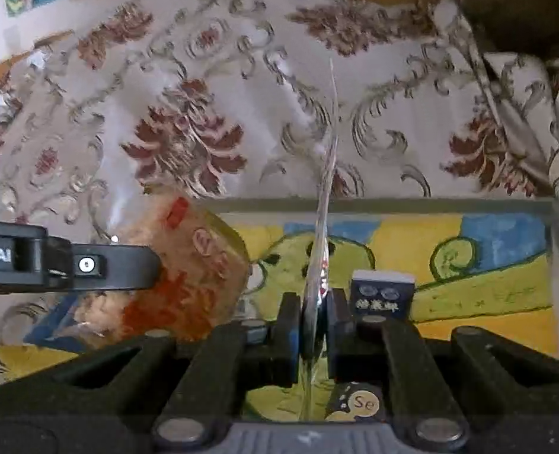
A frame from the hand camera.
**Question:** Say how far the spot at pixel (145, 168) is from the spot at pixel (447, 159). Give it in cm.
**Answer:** The direct distance between the spot at pixel (145, 168) and the spot at pixel (447, 159) works out to 32.9 centimeters.

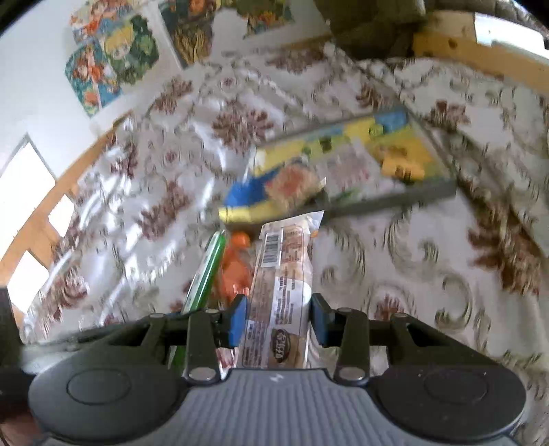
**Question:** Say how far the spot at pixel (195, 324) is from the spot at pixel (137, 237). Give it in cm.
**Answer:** The direct distance between the spot at pixel (195, 324) and the spot at pixel (137, 237) works out to 45.2 centimeters.

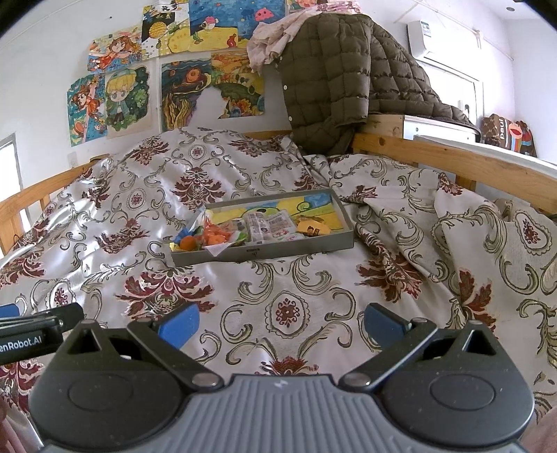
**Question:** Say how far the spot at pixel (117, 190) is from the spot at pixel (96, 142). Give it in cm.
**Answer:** The direct distance between the spot at pixel (117, 190) and the spot at pixel (96, 142) works out to 64.8 centimeters.

